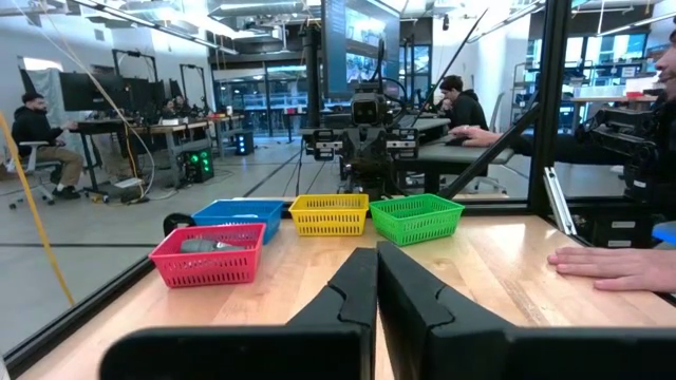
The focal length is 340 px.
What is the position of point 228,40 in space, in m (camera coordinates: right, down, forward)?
(-1.487, -2.037, 4.512)

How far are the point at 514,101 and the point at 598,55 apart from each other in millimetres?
1162

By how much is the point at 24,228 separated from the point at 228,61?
2.922 metres

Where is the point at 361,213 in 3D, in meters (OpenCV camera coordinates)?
(0.040, 0.037, 0.649)

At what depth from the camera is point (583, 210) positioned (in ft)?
2.383

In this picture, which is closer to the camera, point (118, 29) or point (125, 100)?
point (125, 100)

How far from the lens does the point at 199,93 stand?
14.591ft

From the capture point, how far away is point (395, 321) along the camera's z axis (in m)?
0.080

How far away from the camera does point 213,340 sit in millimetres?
36

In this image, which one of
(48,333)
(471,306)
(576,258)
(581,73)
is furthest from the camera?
(581,73)

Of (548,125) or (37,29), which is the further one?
(37,29)

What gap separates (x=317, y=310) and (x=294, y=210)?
0.600m

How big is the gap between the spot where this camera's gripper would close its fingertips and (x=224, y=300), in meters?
0.416

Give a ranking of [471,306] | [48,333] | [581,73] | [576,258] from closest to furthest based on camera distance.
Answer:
[471,306], [48,333], [576,258], [581,73]

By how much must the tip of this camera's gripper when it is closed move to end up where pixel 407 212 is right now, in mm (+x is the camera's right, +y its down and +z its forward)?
(130, 20, 616)

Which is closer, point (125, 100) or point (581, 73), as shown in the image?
point (125, 100)

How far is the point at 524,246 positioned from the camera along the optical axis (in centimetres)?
59.1

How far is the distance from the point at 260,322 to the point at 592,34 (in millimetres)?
5071

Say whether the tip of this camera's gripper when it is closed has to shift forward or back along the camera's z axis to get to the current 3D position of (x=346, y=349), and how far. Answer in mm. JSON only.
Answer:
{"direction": "back", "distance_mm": 74}

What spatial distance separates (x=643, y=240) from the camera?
72.6 centimetres

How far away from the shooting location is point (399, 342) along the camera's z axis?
77mm

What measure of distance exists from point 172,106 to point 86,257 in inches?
79.68

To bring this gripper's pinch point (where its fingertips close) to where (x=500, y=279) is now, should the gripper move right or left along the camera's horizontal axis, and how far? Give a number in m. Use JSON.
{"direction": "right", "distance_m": 0.219}

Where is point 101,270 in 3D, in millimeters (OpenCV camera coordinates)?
(-1539, 494, 2183)

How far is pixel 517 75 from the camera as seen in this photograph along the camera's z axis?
3946 mm

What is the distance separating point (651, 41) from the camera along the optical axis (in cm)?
387.7

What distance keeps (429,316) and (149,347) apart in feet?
0.149
